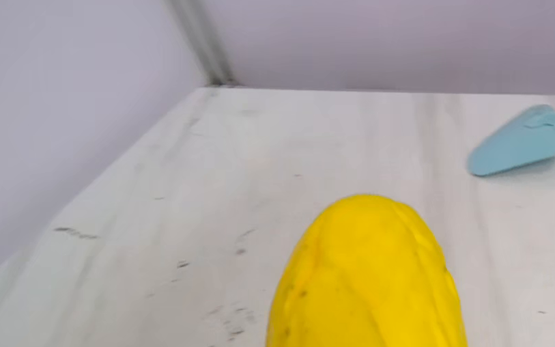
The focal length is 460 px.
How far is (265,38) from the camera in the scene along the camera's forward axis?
72.3cm

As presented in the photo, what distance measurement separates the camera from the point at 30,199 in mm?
611

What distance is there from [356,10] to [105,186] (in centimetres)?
36.2

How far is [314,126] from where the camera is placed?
55.2cm

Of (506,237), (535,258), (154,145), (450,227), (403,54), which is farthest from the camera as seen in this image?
(154,145)

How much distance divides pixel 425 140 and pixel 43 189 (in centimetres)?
44.6

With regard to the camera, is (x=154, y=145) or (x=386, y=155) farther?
(x=154, y=145)

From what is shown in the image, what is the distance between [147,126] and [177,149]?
12.0 cm

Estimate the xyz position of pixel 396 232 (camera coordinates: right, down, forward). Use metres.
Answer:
(0.023, 0.010, 0.085)

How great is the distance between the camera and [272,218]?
0.453m

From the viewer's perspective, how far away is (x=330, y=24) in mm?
643

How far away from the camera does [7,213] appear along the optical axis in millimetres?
596

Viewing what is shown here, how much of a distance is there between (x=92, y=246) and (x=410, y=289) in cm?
49.7

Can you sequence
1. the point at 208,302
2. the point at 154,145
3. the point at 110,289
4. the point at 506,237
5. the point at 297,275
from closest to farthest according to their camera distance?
the point at 297,275 → the point at 506,237 → the point at 208,302 → the point at 110,289 → the point at 154,145

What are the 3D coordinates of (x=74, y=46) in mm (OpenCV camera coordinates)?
(-226, -132, 651)

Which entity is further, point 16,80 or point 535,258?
point 16,80

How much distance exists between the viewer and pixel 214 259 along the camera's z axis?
1.436 feet

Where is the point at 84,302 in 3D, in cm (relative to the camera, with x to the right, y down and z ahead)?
(-16.8, 11.4, 46.1)

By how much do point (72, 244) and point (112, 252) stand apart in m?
0.063

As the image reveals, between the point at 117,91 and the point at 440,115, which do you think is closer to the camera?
the point at 440,115

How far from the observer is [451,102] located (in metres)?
0.491

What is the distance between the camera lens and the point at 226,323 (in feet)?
1.220

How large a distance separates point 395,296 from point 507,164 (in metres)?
0.347
